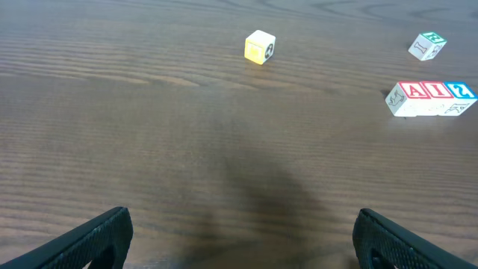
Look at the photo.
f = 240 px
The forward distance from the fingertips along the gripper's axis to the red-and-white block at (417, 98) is 0.197 m.
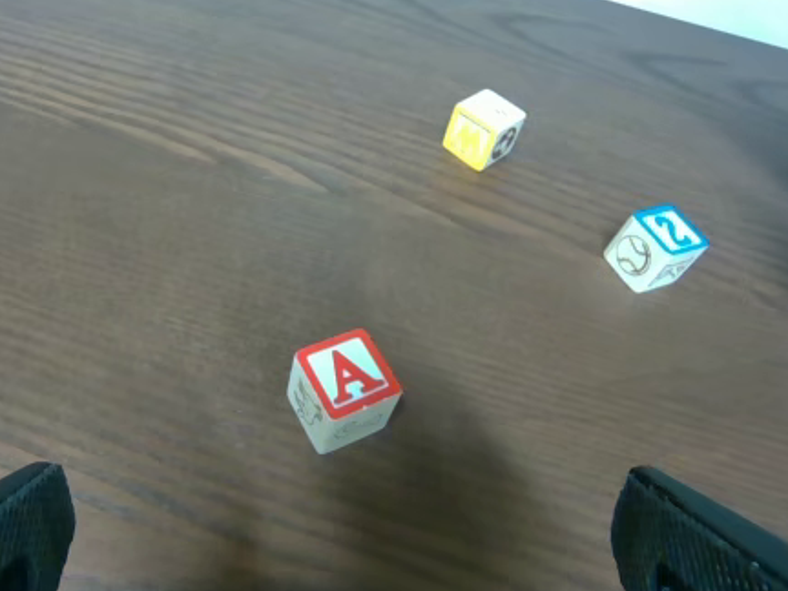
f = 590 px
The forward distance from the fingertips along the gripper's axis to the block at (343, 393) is 0.097 m.
